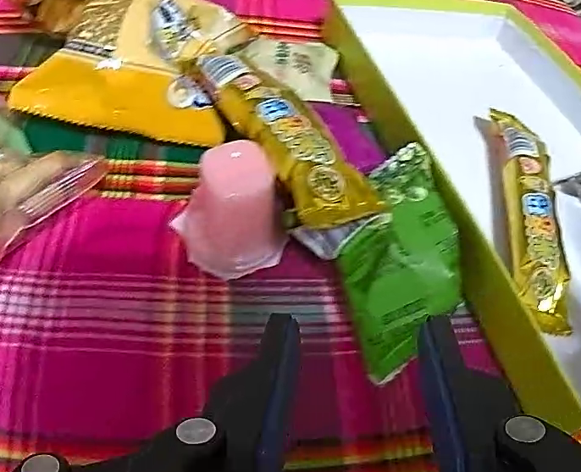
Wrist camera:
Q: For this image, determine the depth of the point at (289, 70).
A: 26.3 centimetres
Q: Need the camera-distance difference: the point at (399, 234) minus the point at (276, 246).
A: -2.8 centimetres
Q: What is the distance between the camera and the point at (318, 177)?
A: 17.1 centimetres
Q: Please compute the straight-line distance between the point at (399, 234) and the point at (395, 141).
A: 7.7 centimetres
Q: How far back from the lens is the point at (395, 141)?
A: 24.3 centimetres
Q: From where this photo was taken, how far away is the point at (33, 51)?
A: 28.0 centimetres
